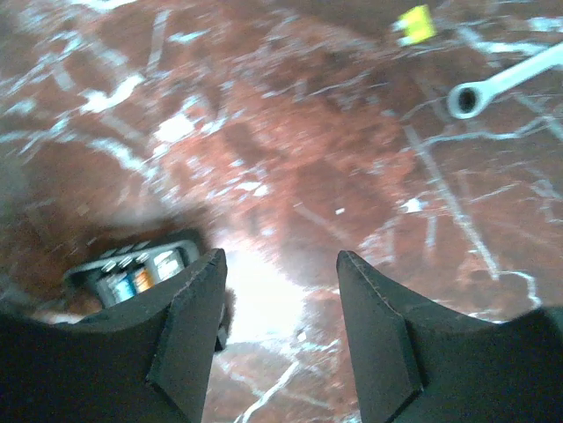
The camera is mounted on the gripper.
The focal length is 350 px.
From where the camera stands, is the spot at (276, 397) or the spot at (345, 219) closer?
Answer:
spot at (345, 219)
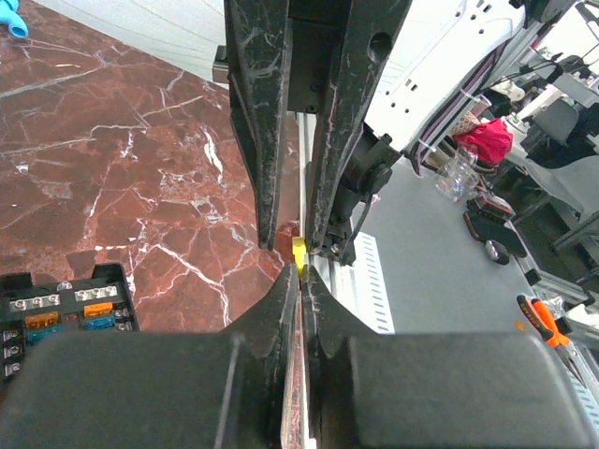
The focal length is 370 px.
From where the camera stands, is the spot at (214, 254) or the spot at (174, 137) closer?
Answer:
spot at (214, 254)
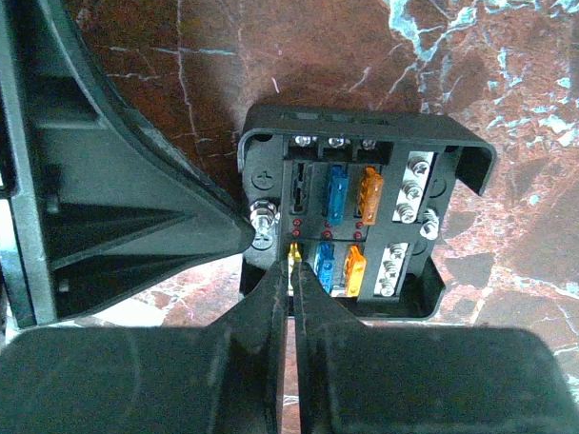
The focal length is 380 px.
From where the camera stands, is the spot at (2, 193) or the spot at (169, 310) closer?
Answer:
spot at (2, 193)
